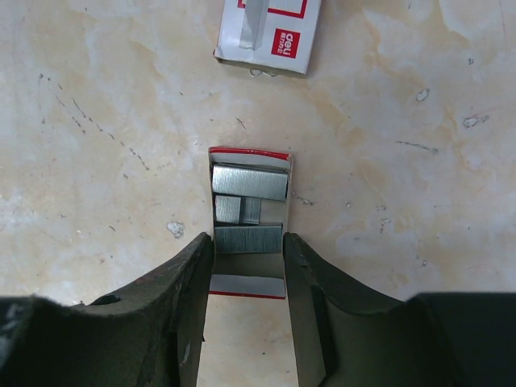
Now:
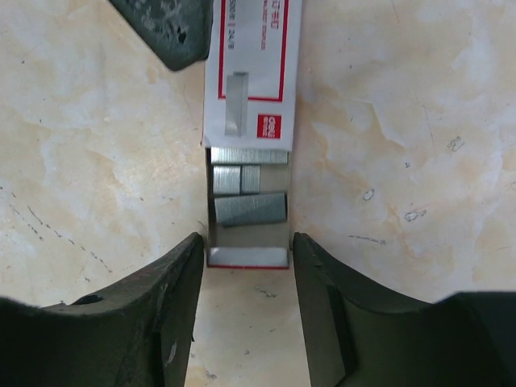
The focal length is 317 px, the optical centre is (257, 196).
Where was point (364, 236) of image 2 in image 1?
[413, 142]
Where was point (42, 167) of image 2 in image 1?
[88, 58]
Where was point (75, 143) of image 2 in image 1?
[119, 33]
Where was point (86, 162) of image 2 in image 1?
[129, 53]
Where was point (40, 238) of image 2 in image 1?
[84, 131]
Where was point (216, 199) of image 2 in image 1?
moved
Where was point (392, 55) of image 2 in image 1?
out of view
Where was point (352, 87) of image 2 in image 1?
out of view
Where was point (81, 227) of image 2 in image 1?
[122, 121]
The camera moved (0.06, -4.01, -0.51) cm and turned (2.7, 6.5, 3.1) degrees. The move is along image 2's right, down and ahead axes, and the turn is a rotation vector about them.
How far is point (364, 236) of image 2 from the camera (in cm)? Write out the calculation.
In image 1: (413, 142)
Lens distortion: small
Corrected for the turn = (413, 142) rotated by (-2.7, -6.5, -3.1) degrees = (367, 152)
Parallax in y = 152 - 236 = -84 px
Pixels from centre = 152 - 196 = -44 px
Depth = (focal length × move down - pixels from centre × move ahead) / parallax = (317 × (-4.01) - (-44) × (-0.51)) / (-84) = (-1271.17 - 22.44) / (-84) = -1293.61 / (-84) = 15.4 cm
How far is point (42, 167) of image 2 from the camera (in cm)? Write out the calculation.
In image 1: (88, 58)
Lens distortion: small
Corrected for the turn = (88, 58) rotated by (-2.7, -6.5, -3.1) degrees = (35, 77)
Parallax in y = 77 - 167 = -90 px
Pixels from centre = 77 - 196 = -119 px
Depth = (focal length × move down - pixels from centre × move ahead) / parallax = (317 × (-4.01) - (-119) × (-0.51)) / (-90) = (-1271.17 - 60.69) / (-90) = -1331.86 / (-90) = 14.8 cm
